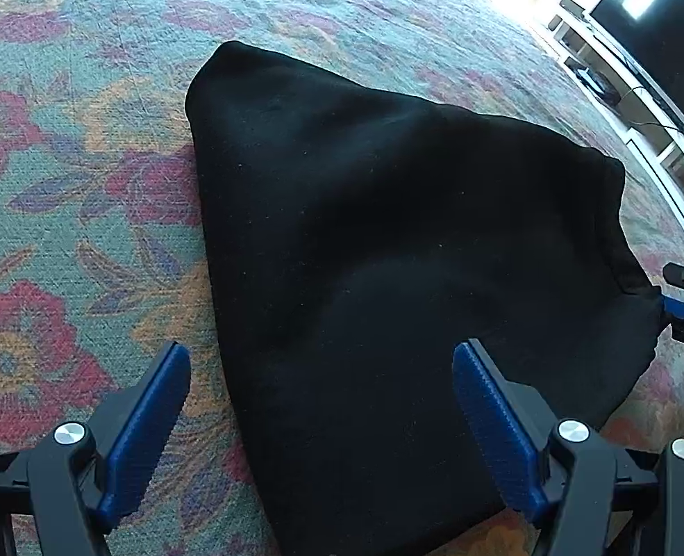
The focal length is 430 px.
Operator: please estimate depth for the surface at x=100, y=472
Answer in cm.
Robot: About 6.5 cm from the camera.
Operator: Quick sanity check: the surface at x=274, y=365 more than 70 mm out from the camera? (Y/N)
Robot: Y
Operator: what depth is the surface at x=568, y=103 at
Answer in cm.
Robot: It's 65.8 cm away.
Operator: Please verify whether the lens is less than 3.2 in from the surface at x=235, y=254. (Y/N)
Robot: N
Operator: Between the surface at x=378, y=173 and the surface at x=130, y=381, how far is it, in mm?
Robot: ~150 mm
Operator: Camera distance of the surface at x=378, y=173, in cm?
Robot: 20.7 cm or so.
